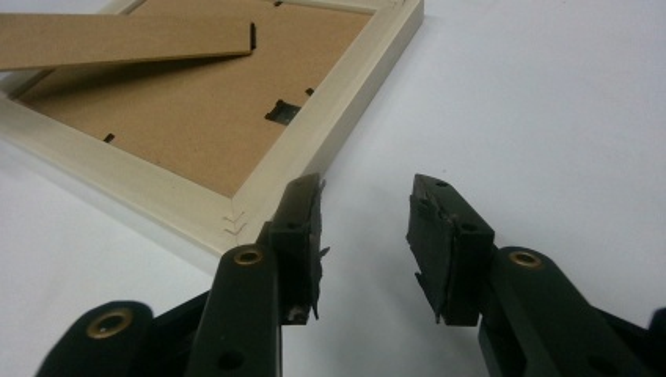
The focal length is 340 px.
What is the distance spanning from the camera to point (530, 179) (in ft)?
0.508

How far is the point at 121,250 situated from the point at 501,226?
0.179 meters

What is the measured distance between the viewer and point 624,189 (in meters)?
0.145

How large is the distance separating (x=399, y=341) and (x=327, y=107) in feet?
0.369

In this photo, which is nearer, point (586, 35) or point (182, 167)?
point (182, 167)

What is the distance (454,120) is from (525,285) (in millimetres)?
135

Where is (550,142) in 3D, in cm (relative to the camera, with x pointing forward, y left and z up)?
(16.4, -10.6, 2.2)

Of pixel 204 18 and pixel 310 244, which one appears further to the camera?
pixel 204 18

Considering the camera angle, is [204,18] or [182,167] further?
[204,18]

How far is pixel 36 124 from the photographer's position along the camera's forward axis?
205 mm

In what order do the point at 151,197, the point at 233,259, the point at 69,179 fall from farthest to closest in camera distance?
the point at 69,179
the point at 151,197
the point at 233,259

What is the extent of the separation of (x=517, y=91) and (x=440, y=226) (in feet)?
0.472

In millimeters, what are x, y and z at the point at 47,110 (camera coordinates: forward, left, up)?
(219, 184, 50)

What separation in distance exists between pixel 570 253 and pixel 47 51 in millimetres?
282

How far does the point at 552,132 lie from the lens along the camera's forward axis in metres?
0.167

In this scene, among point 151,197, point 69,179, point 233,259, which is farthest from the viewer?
point 69,179

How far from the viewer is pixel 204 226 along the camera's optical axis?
0.477 feet

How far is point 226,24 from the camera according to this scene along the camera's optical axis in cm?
22.5

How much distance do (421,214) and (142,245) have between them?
0.467 feet

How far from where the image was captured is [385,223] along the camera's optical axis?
154mm

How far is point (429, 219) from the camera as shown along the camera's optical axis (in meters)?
0.087

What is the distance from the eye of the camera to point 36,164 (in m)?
0.213

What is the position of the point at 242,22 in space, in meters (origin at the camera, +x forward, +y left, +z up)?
(0.229, 0.060, 0.111)
